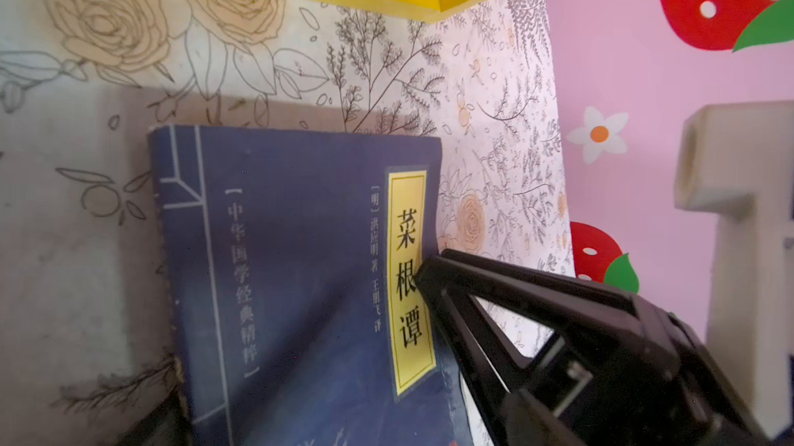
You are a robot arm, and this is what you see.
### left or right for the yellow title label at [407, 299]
right

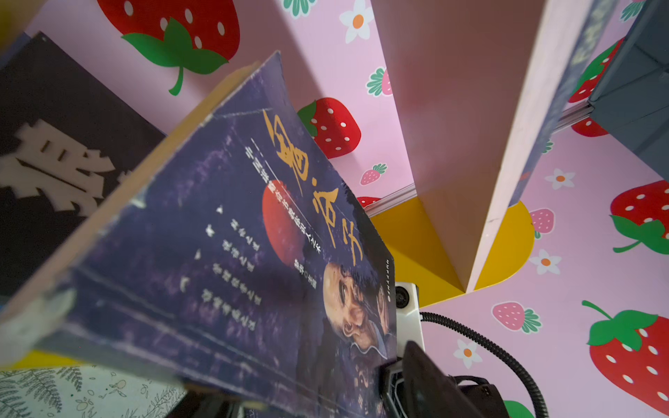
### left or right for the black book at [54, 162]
left

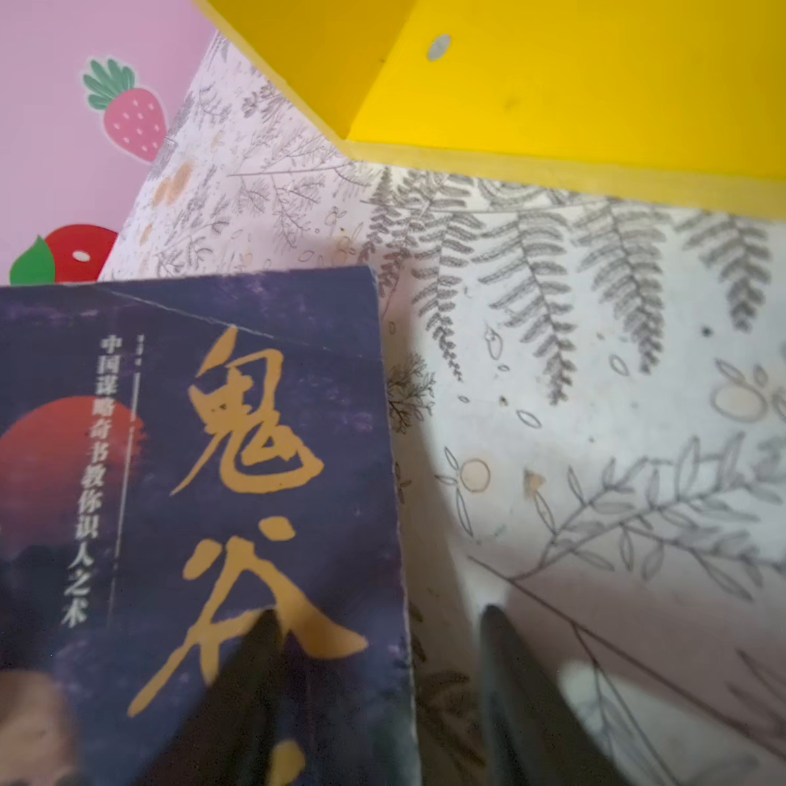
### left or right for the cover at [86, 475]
left

